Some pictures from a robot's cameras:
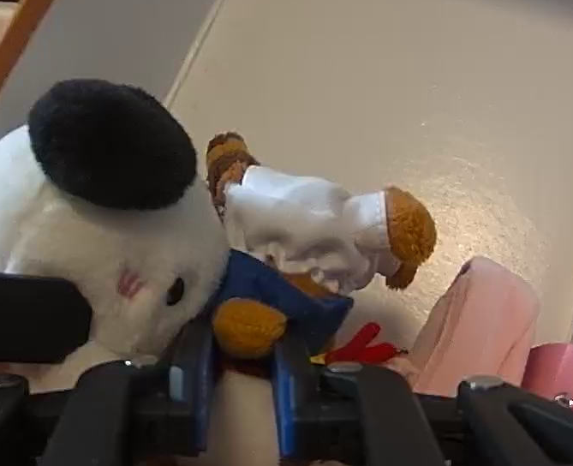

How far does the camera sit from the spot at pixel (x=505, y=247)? The distance between the camera and the spot at pixel (x=505, y=247) comes out to 248 millimetres.
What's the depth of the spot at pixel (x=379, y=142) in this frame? The photo places the spot at pixel (x=379, y=142) at a depth of 272 millimetres.
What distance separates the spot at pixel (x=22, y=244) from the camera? From where the picture was taken, the spot at pixel (x=22, y=244) is about 124 millimetres away.
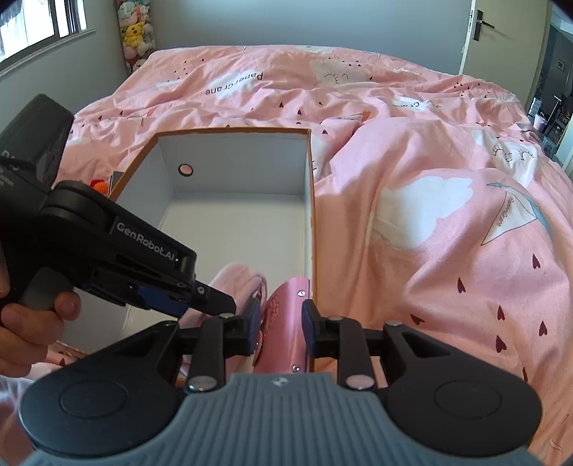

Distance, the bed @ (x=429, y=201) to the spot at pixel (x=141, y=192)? Taking depth into account, the bed @ (x=429, y=201) and the spot at pixel (x=141, y=192) are 344 millimetres apart.
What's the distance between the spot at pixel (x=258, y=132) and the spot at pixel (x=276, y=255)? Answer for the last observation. Between the spot at pixel (x=258, y=132) and the spot at pixel (x=276, y=255), the distance is 154 millimetres.
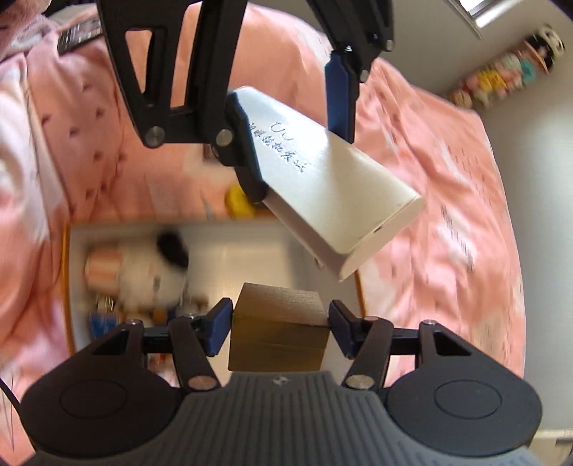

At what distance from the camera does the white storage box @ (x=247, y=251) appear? The camera is separated from the white storage box @ (x=247, y=251) by 367 millimetres.
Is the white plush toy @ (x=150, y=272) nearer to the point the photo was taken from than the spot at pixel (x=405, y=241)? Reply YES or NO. YES
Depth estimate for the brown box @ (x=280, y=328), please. The photo places the brown box @ (x=280, y=328) at a depth of 122 millimetres.
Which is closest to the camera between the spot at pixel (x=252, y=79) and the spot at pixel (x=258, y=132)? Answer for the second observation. Comparing the spot at pixel (x=252, y=79) and the spot at pixel (x=258, y=132), the smaller distance from the camera belongs to the spot at pixel (x=258, y=132).
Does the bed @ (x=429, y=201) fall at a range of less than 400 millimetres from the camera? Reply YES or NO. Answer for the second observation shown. YES
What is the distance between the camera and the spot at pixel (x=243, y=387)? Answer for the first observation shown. The spot at pixel (x=243, y=387) is at a depth of 134 millimetres.
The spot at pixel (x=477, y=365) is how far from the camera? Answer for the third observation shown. The distance between the lens and the spot at pixel (x=477, y=365) is 52 millimetres.
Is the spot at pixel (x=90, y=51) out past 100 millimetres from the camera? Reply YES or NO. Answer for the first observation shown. YES
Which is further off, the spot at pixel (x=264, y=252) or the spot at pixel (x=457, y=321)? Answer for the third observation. Between the spot at pixel (x=264, y=252) and the spot at pixel (x=457, y=321), the more distant from the lens is the spot at pixel (x=457, y=321).
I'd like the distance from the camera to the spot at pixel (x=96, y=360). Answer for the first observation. From where the picture was taken, the spot at pixel (x=96, y=360) is about 129 millimetres away.
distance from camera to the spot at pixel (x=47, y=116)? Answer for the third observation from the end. The spot at pixel (x=47, y=116) appears at a camera distance of 120 millimetres.
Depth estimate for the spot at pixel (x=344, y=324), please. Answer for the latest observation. The spot at pixel (x=344, y=324) has a depth from the camera of 105 millimetres.
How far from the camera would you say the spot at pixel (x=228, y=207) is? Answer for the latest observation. In camera coordinates, the spot at pixel (x=228, y=207) has a depth of 360 millimetres.
